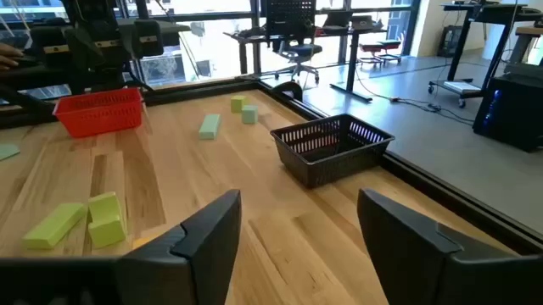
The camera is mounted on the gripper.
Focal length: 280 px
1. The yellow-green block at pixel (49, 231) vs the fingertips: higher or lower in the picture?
Lower.
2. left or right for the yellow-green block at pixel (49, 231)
Left.
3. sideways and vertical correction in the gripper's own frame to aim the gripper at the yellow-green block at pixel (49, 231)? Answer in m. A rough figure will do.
Left: 0.26 m and down: 0.13 m.
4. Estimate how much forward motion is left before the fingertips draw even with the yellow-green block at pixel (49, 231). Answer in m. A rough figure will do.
0.15 m.
